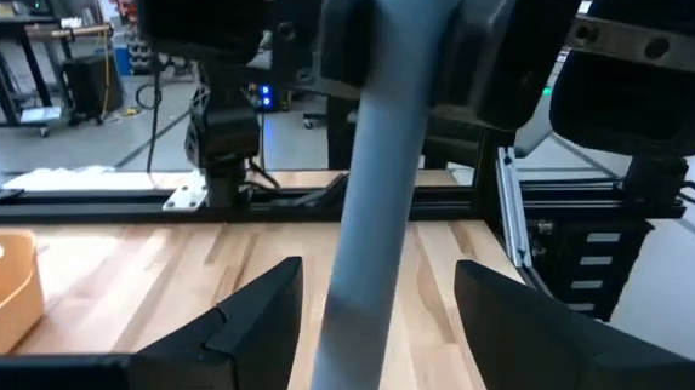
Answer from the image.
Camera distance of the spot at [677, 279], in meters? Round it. approximately 1.69 m
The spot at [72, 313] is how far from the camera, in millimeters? approximately 382 mm
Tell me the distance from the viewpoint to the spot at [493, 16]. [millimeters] approximately 84 mm
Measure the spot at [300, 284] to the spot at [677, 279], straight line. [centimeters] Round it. approximately 218 cm
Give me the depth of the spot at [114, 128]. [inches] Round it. approximately 137 in
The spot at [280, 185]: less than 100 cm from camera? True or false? true
